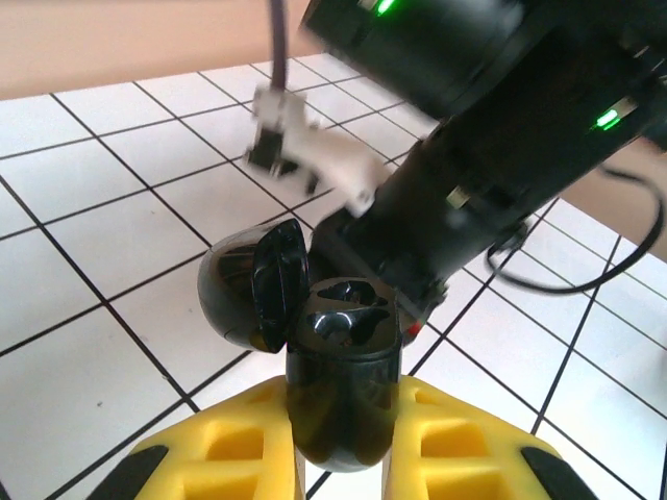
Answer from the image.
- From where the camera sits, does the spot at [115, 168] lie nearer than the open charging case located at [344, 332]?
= no
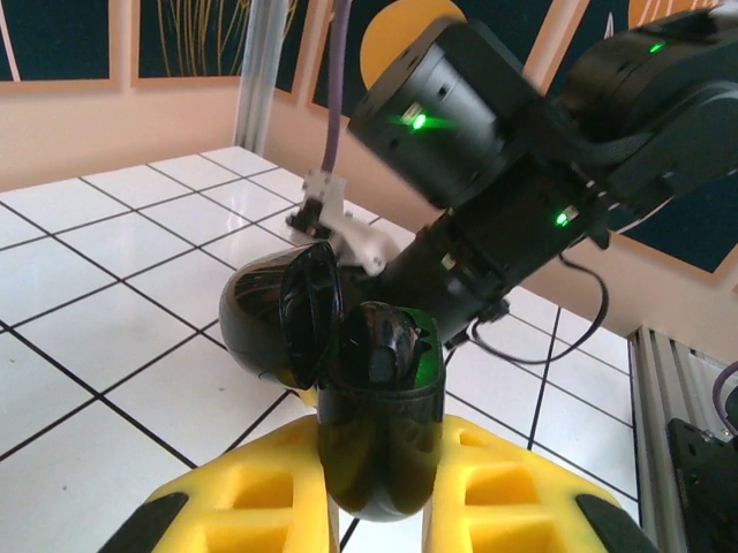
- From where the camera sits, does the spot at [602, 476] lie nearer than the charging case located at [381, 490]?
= no
